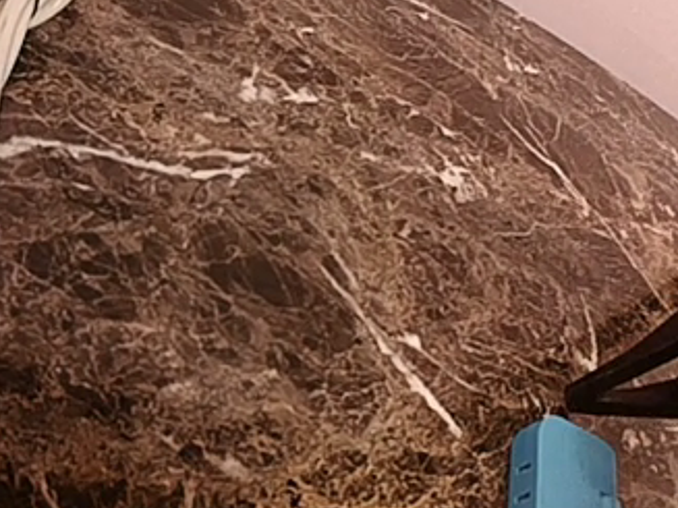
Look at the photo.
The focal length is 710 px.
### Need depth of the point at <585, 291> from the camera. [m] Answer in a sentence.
The point at <585, 291> lies at roughly 0.379 m from the camera.

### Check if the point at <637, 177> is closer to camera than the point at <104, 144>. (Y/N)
N

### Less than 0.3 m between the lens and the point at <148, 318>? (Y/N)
Y

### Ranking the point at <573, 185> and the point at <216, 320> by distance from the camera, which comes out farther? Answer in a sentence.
Of the two, the point at <573, 185> and the point at <216, 320>, the farther is the point at <573, 185>.

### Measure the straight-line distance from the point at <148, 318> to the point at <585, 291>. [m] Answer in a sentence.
The Euclidean distance from the point at <148, 318> to the point at <585, 291> measures 0.255 m.

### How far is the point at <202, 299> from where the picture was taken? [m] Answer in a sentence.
The estimated depth of the point at <202, 299> from the camera is 0.231 m.

